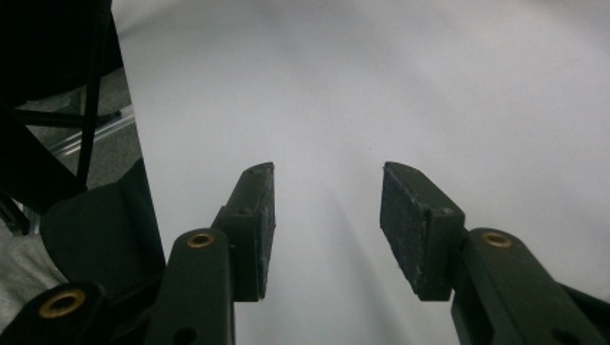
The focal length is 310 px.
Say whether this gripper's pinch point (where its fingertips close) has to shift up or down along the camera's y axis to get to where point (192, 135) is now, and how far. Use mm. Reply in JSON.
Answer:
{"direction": "up", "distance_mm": 30}

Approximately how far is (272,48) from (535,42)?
16.5 cm

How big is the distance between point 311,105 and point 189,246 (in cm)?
14.2

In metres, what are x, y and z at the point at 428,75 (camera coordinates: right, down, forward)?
(0.074, -0.058, 0.186)

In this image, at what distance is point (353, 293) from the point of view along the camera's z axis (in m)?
0.14

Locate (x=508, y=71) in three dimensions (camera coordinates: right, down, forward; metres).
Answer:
(0.116, -0.057, 0.176)

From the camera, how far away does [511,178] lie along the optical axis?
148 mm

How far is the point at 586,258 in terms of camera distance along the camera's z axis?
0.417ft

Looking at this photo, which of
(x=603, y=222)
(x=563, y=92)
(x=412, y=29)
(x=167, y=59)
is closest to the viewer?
(x=603, y=222)

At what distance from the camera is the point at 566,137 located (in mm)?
152

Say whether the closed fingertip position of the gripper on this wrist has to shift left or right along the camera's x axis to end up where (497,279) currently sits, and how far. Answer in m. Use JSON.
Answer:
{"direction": "right", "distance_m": 0.025}

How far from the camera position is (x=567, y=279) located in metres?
0.12

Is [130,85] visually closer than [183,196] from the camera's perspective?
No

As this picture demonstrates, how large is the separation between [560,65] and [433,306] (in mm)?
149

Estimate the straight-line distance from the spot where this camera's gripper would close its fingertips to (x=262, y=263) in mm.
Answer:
44

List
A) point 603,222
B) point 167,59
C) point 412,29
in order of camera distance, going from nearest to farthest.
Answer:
point 603,222 → point 412,29 → point 167,59

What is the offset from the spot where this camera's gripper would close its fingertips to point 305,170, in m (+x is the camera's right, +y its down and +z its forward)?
(-0.008, -0.008, 0.062)

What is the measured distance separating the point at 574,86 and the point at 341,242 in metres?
0.15

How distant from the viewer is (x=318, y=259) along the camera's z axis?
15.1 centimetres

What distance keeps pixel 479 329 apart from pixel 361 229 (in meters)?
0.09

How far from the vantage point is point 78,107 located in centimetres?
119.2

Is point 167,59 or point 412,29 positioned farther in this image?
point 167,59

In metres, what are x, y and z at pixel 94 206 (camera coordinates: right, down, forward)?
(-0.141, 0.023, 0.208)

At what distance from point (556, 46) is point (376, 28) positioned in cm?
10.4

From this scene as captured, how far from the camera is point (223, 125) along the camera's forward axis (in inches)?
7.96

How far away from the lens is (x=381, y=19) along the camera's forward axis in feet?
0.71

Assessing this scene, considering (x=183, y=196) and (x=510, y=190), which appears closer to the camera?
(x=510, y=190)
